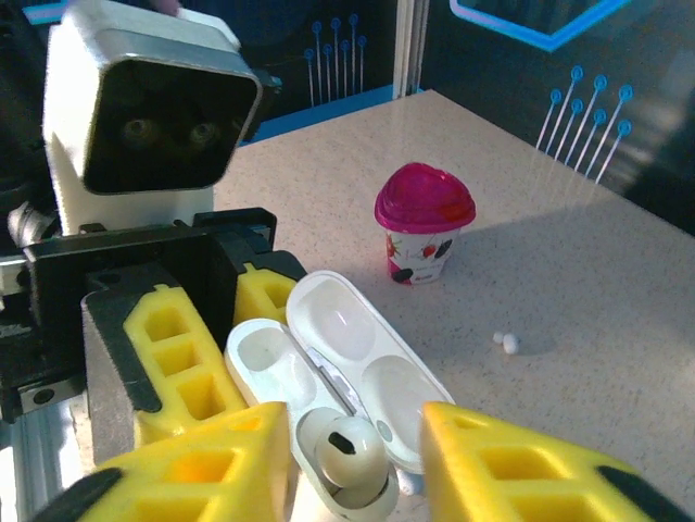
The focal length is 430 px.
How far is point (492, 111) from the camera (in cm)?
73.5
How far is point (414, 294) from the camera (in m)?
0.471
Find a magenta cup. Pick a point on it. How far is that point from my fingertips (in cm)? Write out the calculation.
Where the fingertips would meet: pixel (355, 423), depth ≈ 9.3 cm
Magenta cup: pixel (424, 207), depth ≈ 41.5 cm
Forward = object depth - fingertip depth = 41.5 - 9.3 = 32.2 cm
Right of the fingertips ≈ 7.2 cm
Down from the fingertips ≈ -9.1 cm
Total distance = √(forward² + right² + down²) = √(32.2² + 7.2² + (-9.1)²) = 34.2 cm
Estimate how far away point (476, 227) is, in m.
0.547
